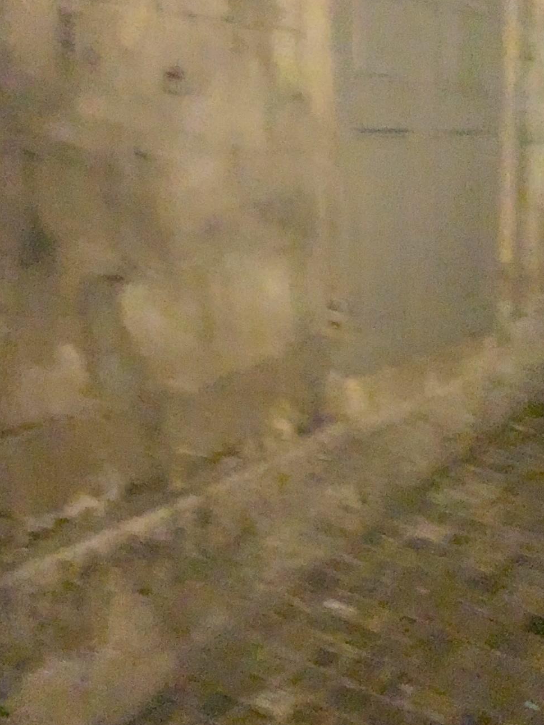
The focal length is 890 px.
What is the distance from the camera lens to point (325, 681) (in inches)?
89.8

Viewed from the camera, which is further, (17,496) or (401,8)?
(401,8)

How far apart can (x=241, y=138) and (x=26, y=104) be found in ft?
2.39

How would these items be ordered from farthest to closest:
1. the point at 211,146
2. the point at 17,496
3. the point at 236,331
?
the point at 236,331 > the point at 211,146 > the point at 17,496

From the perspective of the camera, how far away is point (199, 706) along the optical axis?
221cm

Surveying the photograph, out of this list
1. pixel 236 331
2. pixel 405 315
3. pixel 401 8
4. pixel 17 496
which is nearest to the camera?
pixel 17 496

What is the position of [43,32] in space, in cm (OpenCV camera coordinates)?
(-49, -70, 189)

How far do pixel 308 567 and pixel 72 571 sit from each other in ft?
3.01

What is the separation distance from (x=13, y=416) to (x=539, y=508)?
1916mm

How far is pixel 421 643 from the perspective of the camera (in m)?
2.41

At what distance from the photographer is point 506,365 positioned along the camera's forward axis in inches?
159

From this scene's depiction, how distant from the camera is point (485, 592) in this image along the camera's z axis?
2.62 meters

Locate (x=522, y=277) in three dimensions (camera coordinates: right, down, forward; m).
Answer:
(1.14, -0.39, 4.12)

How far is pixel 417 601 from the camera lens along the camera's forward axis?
2.60 metres

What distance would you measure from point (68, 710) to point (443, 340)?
2.07m

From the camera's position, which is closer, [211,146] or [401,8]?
[211,146]

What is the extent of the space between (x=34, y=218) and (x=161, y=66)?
540mm

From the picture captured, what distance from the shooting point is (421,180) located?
3.30 m

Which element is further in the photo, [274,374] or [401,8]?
[401,8]

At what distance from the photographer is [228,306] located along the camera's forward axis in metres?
2.49

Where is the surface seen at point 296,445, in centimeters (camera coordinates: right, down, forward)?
(7, 26, 281)

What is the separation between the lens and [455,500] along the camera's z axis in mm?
3151

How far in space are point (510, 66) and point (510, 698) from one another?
8.78ft
